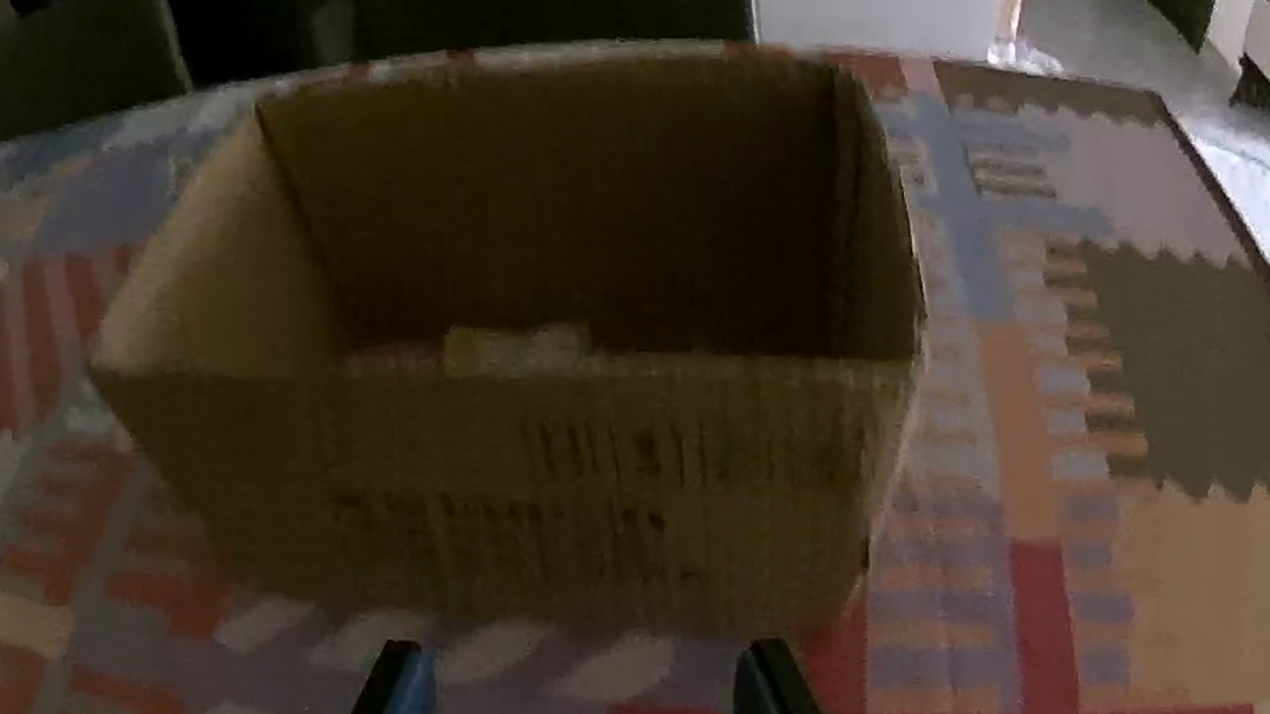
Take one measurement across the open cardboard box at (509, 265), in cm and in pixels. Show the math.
True span ~ 20.8 cm
Edge pixels: (494, 621), (518, 53)
Span in pixels = sqrt((518 - 494)**2 + (621 - 53)**2) = 569 px
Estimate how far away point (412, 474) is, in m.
0.221
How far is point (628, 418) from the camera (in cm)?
18.8
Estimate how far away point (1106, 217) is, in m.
0.410
